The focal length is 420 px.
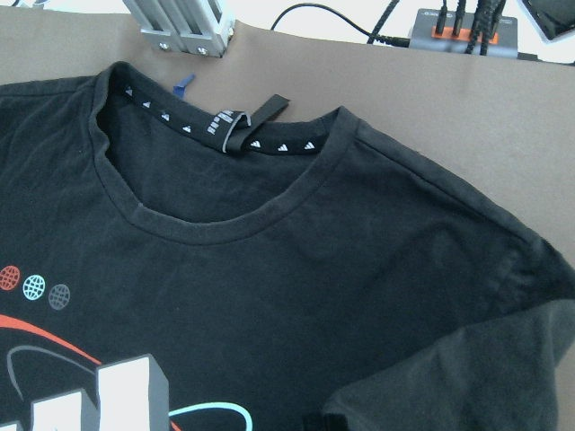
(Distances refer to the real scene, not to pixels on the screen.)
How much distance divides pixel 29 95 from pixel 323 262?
285mm

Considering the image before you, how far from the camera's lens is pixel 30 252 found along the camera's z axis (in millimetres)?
307

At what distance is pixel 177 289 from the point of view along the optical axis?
280mm

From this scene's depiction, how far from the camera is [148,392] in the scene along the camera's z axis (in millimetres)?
265

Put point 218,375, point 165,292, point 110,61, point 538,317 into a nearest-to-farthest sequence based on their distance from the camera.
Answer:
1. point 538,317
2. point 218,375
3. point 165,292
4. point 110,61

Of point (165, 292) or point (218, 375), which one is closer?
point (218, 375)

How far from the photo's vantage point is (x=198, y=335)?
26.9cm

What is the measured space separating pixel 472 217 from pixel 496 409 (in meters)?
0.11

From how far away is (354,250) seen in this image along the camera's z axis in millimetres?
269

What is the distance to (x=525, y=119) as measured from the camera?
27.8 cm

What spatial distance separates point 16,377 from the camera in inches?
11.10

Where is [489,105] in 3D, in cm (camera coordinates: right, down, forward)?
(13.7, -7.5, 28.5)

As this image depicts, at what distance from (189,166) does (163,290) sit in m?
0.09

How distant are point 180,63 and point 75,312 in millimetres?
202

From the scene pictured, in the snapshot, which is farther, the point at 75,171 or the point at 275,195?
the point at 75,171

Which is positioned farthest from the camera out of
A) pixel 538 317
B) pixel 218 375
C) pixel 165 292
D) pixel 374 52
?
pixel 374 52

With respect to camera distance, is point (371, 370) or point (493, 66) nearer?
point (371, 370)

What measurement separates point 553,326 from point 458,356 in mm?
55

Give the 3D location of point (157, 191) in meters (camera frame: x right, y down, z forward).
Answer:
(-0.096, -0.016, 0.304)

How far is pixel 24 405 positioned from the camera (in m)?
0.28

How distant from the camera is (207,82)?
32.2 centimetres

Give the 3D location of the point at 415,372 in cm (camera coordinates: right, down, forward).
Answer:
(7.1, 8.8, 23.2)

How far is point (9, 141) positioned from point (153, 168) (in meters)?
0.13
